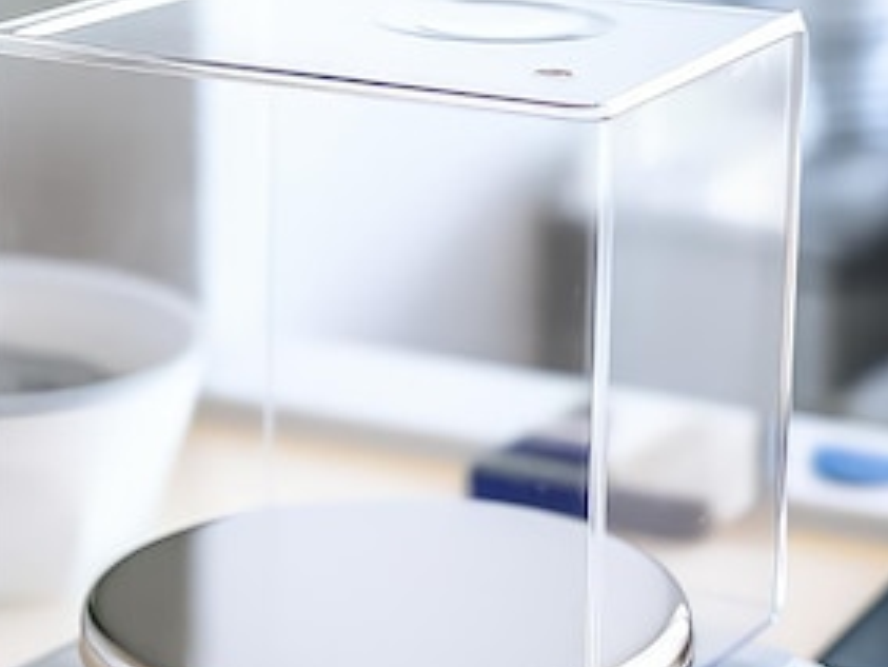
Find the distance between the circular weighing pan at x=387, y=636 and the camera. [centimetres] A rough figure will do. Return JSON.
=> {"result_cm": 97}
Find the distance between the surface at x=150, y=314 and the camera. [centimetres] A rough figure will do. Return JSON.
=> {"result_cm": 122}
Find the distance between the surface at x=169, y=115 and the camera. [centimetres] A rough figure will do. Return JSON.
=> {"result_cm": 134}
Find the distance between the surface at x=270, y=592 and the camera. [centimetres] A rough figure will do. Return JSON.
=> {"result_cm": 100}
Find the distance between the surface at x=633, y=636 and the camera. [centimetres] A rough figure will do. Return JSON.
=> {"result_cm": 97}
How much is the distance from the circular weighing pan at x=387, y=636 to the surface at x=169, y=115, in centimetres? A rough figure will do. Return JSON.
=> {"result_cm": 40}
